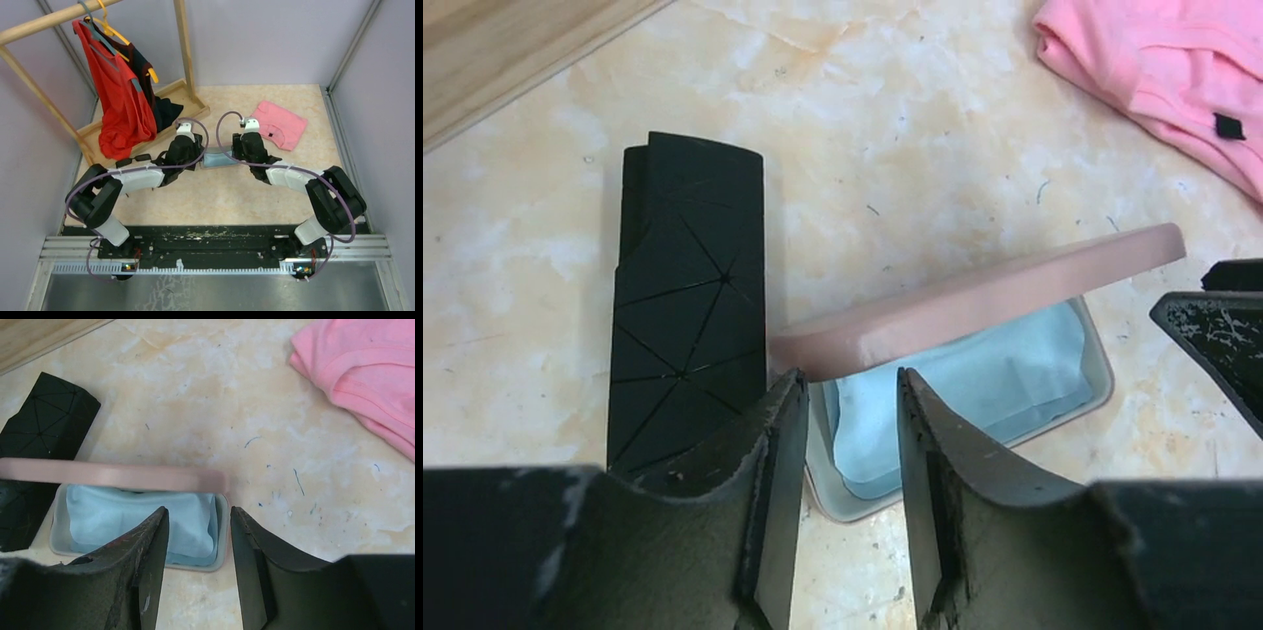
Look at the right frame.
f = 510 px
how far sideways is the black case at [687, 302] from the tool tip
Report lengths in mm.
left 58
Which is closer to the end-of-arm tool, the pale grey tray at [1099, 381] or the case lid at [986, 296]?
case lid
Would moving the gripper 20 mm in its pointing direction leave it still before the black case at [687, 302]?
Yes
